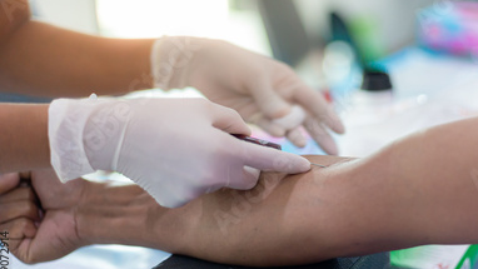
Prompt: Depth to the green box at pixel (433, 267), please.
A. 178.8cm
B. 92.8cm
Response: B

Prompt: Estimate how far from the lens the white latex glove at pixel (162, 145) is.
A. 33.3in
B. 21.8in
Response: A

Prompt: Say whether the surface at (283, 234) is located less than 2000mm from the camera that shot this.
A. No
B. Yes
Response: B

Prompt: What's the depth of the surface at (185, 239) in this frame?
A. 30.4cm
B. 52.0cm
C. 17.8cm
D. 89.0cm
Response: D

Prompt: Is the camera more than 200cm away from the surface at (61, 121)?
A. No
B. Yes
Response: A

